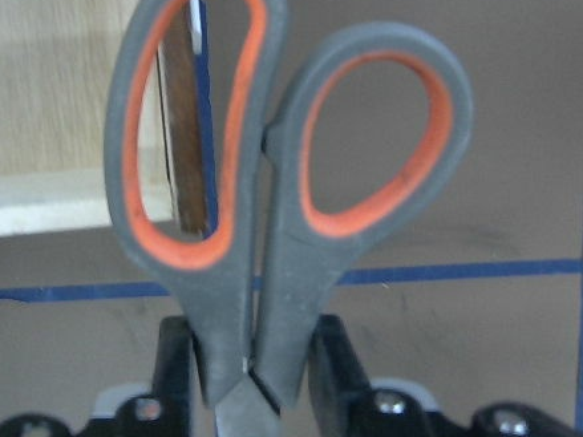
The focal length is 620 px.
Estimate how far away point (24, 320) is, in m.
0.39
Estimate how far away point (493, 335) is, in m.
0.40
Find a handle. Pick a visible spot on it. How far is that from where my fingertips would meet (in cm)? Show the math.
Where the fingertips would meet: pixel (250, 353), depth: about 16.0 cm
Handle: pixel (206, 274), depth: about 14.3 cm
Ahead = object depth - fingertip depth = 14.3 - 16.0 = -1.7 cm
Right of the fingertips: about -1.1 cm
Down from the fingertips: about -2.5 cm
Straight-line distance = sqrt(ahead^2 + right^2 + down^2) = sqrt((-1.7)^2 + (-1.1)^2 + (-2.5)^2) = 3.2 cm
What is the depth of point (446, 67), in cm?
13.6
